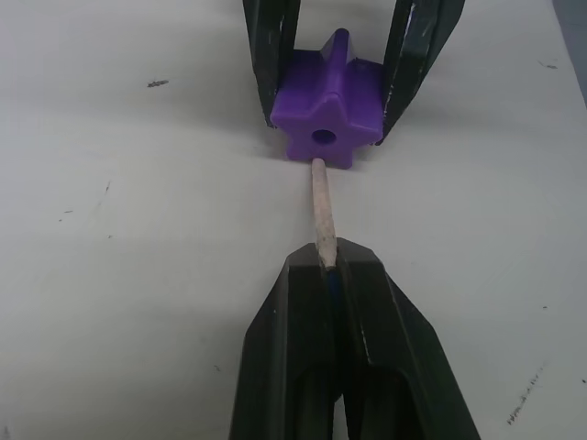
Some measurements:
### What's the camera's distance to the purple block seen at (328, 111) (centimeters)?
9.9 cm from the camera.

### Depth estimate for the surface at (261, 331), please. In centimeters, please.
Close to 6.5 cm.

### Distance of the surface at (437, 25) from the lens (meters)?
0.095 m or so.

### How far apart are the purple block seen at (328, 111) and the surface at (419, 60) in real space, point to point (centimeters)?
About 2.9 cm, straight-line.

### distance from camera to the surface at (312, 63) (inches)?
The surface at (312, 63) sits about 4.5 in away.

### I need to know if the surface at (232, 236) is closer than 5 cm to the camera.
No

